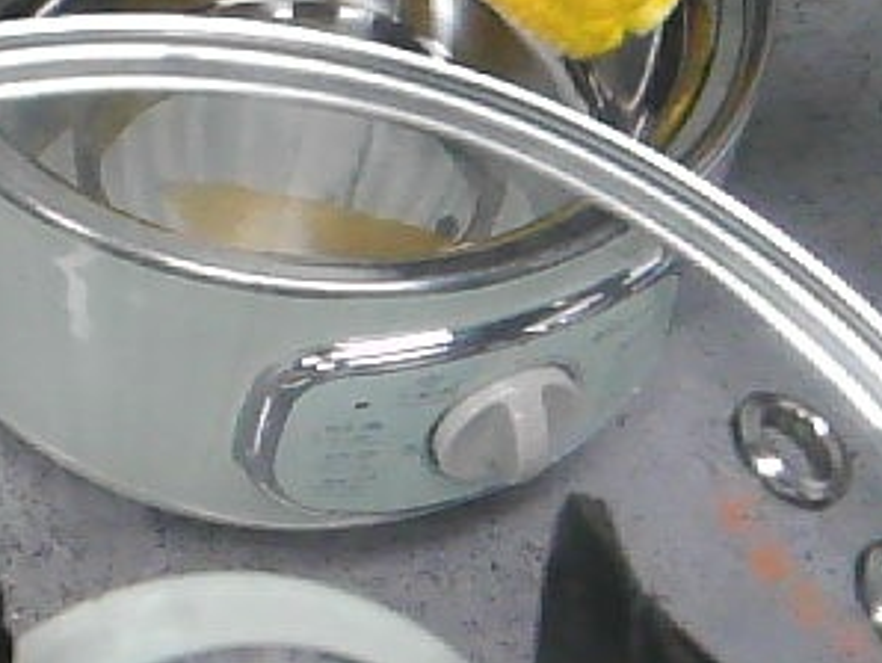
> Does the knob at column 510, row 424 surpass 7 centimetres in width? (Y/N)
N.
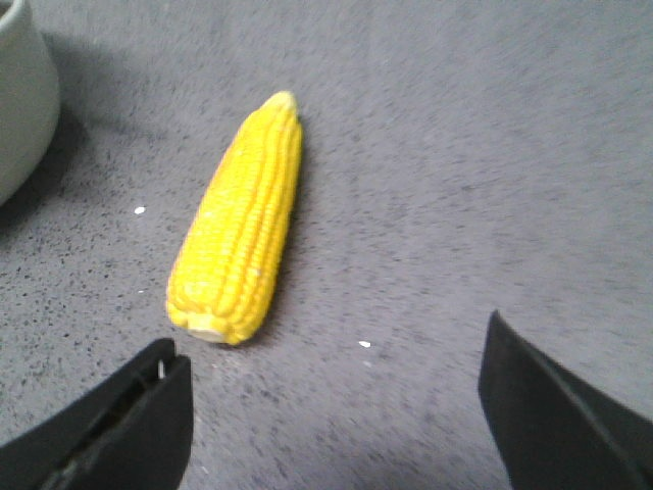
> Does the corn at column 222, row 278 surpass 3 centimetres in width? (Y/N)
Y.
